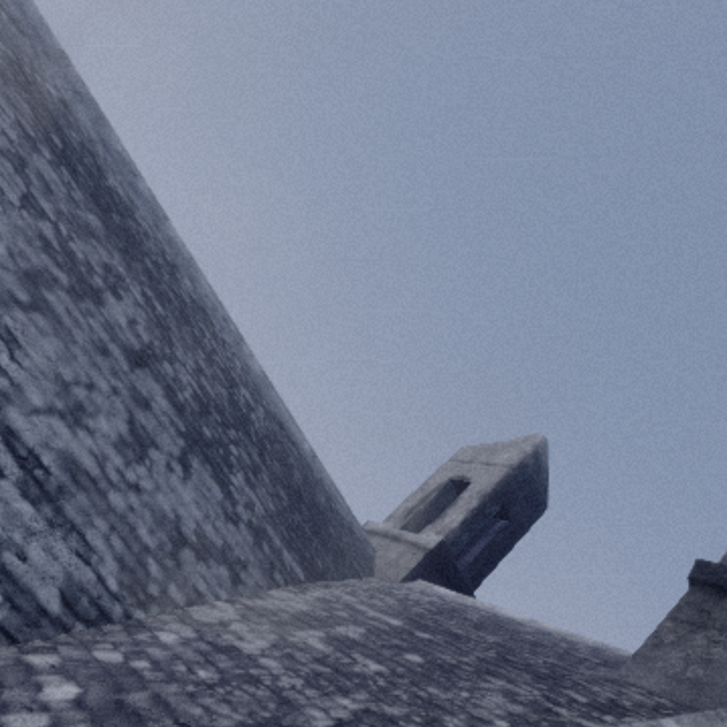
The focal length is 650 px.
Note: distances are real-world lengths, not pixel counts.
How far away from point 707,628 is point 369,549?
17.7 feet

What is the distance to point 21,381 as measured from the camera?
4776 millimetres

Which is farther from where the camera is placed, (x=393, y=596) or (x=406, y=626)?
(x=393, y=596)

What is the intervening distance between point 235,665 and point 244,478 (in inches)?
128

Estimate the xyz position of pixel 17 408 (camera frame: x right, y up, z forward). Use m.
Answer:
(-2.32, -0.34, 4.62)

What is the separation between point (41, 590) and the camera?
13.2 ft

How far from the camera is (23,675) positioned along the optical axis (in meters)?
3.23

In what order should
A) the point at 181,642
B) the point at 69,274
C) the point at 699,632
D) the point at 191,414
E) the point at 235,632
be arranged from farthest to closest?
the point at 191,414, the point at 69,274, the point at 699,632, the point at 235,632, the point at 181,642

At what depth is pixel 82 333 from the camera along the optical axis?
18.6ft

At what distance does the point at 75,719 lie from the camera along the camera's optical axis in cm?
278

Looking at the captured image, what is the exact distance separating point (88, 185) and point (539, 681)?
6.41m

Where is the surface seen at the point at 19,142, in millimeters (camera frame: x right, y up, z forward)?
(-2999, 1875, 6375)

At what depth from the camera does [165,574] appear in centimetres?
511

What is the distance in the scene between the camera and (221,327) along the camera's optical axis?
337 inches

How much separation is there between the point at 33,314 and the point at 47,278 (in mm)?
508

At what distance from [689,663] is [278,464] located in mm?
5085

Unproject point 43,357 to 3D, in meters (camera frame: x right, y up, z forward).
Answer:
(-2.35, 0.00, 5.11)

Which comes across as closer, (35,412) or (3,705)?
(3,705)

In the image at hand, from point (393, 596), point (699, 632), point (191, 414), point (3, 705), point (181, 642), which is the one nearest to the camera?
point (3, 705)

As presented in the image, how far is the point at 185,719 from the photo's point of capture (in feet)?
9.63

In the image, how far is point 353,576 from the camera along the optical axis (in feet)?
28.0

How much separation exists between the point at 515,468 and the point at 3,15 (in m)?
8.57

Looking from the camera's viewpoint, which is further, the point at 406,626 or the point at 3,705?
the point at 406,626
